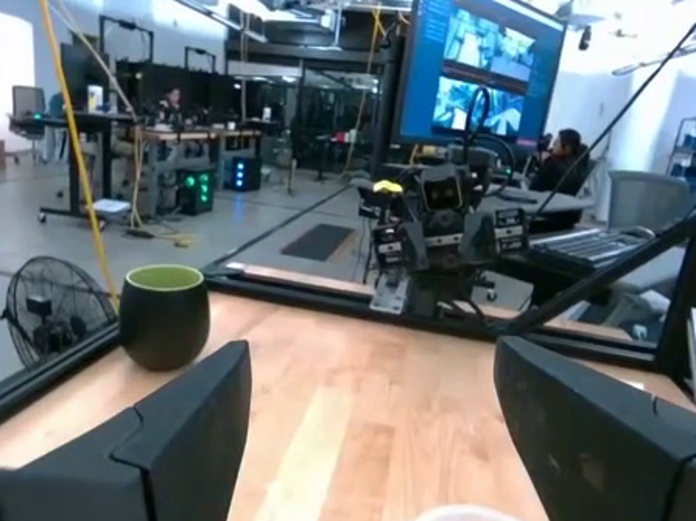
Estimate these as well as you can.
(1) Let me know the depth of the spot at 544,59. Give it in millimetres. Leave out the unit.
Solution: 1540
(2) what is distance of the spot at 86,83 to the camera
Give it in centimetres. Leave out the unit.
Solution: 390.9
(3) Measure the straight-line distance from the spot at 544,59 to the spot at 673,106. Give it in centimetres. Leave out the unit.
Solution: 400.2
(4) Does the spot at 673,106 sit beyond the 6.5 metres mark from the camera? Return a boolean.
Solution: false
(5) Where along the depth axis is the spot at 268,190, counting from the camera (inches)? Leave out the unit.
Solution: 237.9
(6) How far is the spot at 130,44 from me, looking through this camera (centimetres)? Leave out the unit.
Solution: 503.5
